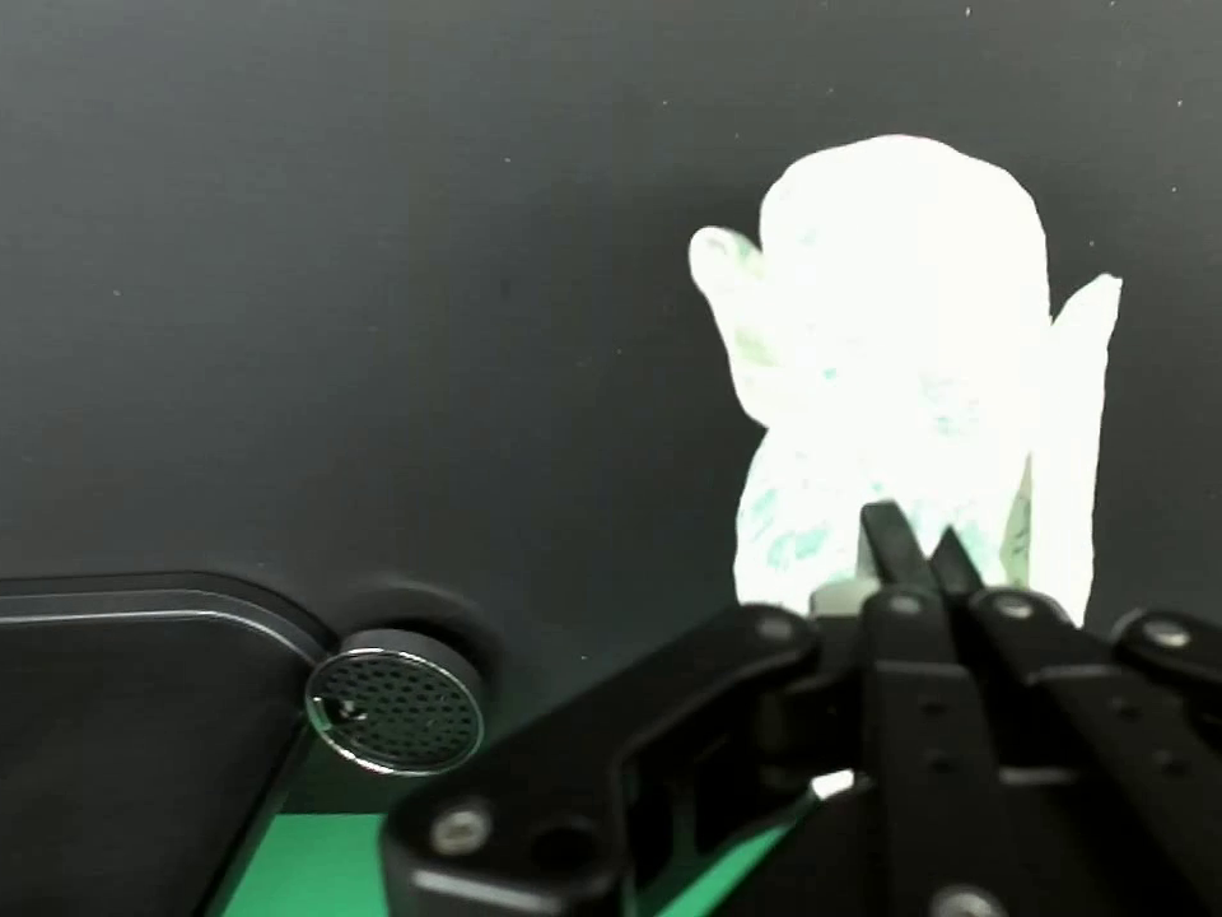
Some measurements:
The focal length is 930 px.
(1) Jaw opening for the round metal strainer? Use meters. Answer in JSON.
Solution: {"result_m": 0.094}
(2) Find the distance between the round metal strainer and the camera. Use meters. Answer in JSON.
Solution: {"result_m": 0.484}
